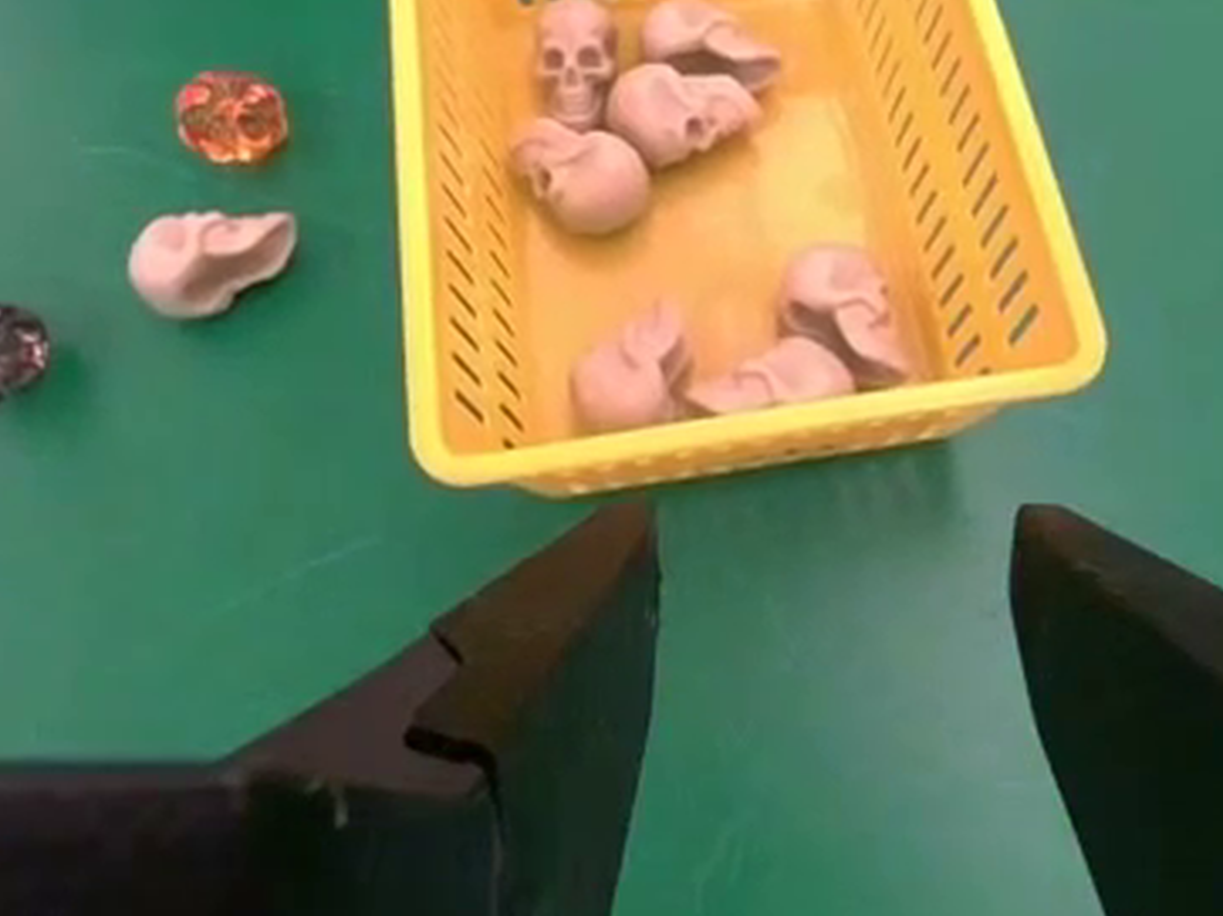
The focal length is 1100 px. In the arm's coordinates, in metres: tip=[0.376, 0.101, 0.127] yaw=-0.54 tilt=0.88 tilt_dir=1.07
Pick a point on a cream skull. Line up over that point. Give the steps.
Cream skull: pixel (207, 258)
Spot straight below the gripper: (821, 762)
Offset right in the picture ≈ -0.127 m
Offset up in the picture ≈ 0.095 m
Picture right, in the arm's axes = (cos(yaw), sin(yaw)) = (cos(-0.54), sin(-0.54)) = (0.858, -0.514)
Picture up, in the arm's axes = (-sin(yaw), cos(yaw)) = (0.514, 0.858)
Move = offset right × picture right + offset up × picture up = -0.127 × (0.858, -0.514) + 0.095 × (0.514, 0.858) = (-0.060, 0.147) m
New position = tip + move = (0.376, 0.101) + (-0.060, 0.147) = (0.316, 0.248) m
Length of the move = √((-0.060)² + 0.147²) = 0.159 m
Lined up to begin with (within 0.02 m)? 0.159 ≥ 0.02, so no
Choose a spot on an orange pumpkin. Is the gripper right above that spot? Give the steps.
Orange pumpkin: pixel (228, 113)
Spot straight below the gripper: (821, 762)
Offset right in the picture ≈ -0.133 m
Offset up in the picture ≈ 0.136 m
Picture right, in the arm's axes = (cos(yaw), sin(yaw)) = (cos(-0.54), sin(-0.54)) = (0.858, -0.514)
Picture up, in the arm's axes = (-sin(yaw), cos(yaw)) = (0.514, 0.858)
Move = offset right × picture right + offset up × picture up = -0.133 × (0.858, -0.514) + 0.136 × (0.514, 0.858) = (-0.044, 0.185) m
New position = tip + move = (0.376, 0.101) + (-0.044, 0.185) = (0.332, 0.286) m
Length of the move = √((-0.044)² + 0.185²) = 0.190 m
Lined up (within 0.02 m)? 0.190 ≥ 0.02, so no
